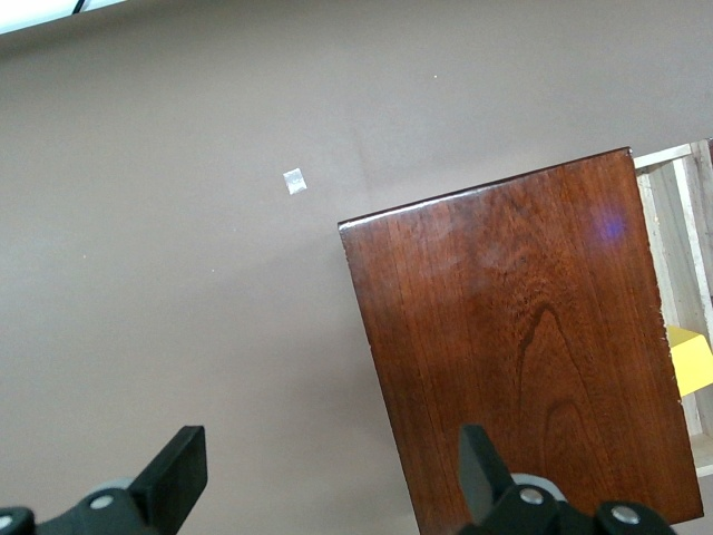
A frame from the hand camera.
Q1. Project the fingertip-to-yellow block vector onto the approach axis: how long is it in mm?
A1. around 256 millimeters

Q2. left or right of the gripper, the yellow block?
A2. right

